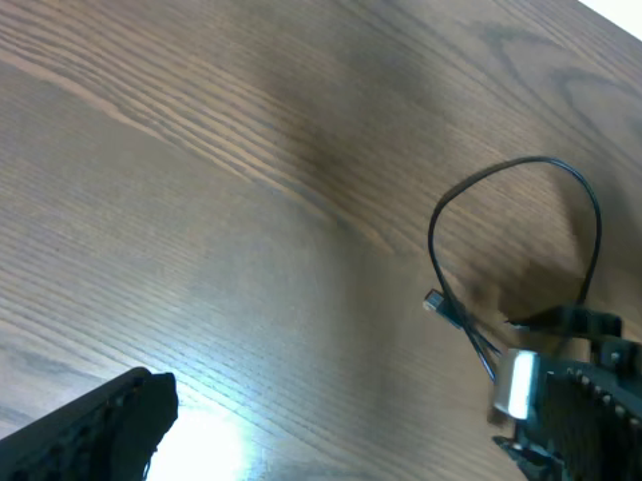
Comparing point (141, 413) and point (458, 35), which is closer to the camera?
point (141, 413)

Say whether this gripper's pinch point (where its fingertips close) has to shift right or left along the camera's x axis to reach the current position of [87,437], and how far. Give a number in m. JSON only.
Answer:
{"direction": "left", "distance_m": 0.049}

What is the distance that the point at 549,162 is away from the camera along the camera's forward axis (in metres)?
0.426

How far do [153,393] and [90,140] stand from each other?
32.9 cm

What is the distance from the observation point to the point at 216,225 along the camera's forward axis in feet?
1.235

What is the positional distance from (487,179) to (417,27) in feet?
0.549

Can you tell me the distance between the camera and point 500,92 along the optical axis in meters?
0.428

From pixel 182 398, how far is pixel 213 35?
0.312 metres

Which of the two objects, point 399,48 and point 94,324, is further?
point 399,48

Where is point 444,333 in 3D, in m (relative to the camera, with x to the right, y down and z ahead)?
(0.114, 0.085, 0.390)

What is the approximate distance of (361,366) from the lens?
1.237 feet

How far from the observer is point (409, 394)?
379 millimetres

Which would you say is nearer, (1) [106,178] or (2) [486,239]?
(1) [106,178]

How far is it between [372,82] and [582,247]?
26.9 centimetres

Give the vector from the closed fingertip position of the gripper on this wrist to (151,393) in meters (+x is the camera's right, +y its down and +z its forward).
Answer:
(-0.047, 0.001, 0.008)

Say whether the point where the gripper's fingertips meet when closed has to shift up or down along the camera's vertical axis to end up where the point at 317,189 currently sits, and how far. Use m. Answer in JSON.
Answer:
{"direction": "up", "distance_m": 0.080}

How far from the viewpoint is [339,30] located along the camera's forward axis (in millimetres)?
413

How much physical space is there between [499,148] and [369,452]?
31.0cm

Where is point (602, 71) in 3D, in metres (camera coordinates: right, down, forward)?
(0.310, -0.187, 0.448)

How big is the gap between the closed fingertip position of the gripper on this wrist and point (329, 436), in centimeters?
30.2

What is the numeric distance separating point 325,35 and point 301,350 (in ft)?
0.955

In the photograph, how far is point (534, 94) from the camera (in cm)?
43.3

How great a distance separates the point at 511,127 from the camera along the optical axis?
1.394ft

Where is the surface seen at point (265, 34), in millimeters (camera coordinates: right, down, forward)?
(-50, -189, 403)

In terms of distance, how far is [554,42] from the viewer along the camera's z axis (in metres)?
0.444

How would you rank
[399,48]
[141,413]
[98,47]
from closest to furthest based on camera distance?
[141,413] → [98,47] → [399,48]

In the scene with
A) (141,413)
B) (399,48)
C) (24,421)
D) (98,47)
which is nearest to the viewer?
(141,413)
